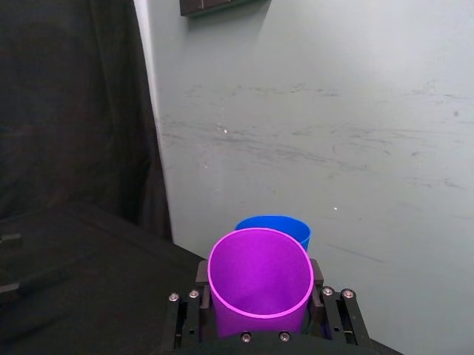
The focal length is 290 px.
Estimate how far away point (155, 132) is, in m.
1.00
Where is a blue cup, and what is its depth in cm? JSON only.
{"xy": [285, 225], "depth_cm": 27.4}
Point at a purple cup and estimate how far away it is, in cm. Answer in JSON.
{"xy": [259, 285], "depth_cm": 17.3}
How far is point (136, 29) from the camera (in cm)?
88.7
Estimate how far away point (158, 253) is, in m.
0.55
